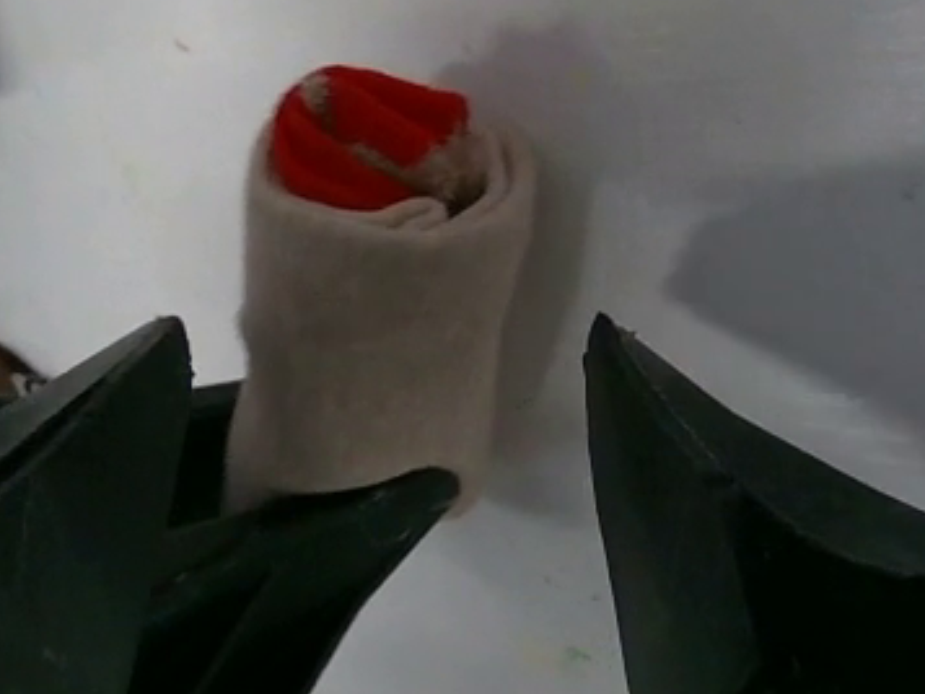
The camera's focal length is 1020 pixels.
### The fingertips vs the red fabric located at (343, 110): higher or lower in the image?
lower

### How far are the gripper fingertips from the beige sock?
0.005 metres

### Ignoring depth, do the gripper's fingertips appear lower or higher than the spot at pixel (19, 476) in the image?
higher

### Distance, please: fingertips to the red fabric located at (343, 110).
0.036 metres

